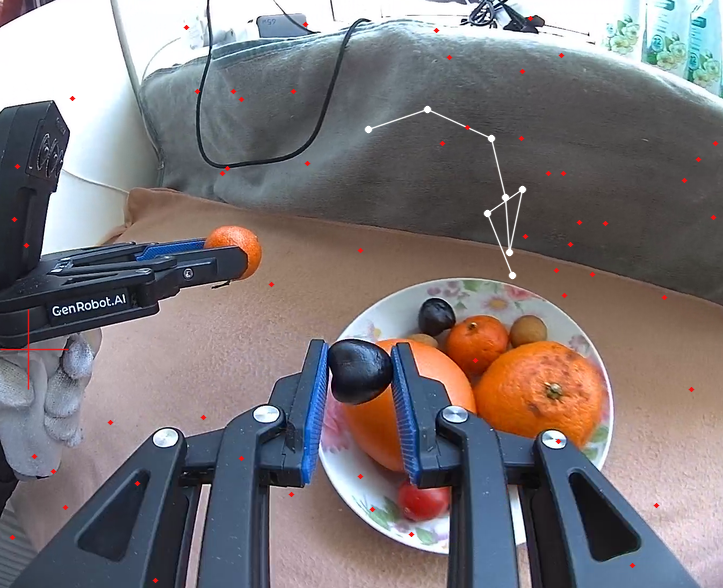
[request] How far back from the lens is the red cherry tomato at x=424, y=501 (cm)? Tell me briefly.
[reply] 13.1 centimetres from the camera.
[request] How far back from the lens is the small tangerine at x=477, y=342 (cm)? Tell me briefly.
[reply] Maybe 18.9 centimetres.
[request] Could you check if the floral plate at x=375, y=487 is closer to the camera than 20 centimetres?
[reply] yes
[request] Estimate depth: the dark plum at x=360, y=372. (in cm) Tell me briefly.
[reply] Close to 10.6 centimetres.
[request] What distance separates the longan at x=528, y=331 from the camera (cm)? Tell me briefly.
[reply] Close to 18.7 centimetres.
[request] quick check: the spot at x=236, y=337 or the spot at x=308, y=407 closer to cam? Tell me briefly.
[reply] Going with the spot at x=308, y=407.
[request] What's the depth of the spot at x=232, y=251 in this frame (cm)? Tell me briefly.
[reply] 17.2 centimetres.
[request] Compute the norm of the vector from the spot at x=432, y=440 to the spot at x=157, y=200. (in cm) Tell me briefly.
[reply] Just about 48.6 centimetres.
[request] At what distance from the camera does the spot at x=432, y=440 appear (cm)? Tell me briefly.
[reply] It's 7.2 centimetres away.
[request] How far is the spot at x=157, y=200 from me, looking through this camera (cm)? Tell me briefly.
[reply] I'd say 40.3 centimetres.
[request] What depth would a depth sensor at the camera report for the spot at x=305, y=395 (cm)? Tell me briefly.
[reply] Maybe 8.6 centimetres.
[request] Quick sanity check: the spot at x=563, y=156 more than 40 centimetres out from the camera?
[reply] no
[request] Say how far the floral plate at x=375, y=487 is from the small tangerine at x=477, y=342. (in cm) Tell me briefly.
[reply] I'd say 10.2 centimetres.
